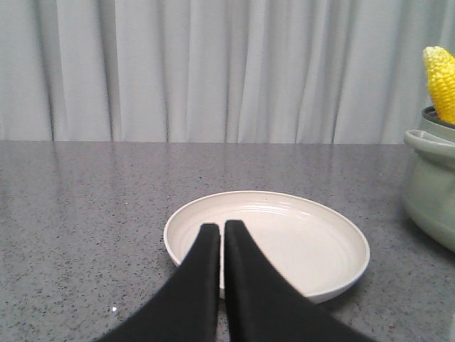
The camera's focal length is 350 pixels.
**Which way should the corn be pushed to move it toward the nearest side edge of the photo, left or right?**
Right

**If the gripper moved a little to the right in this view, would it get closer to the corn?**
Yes

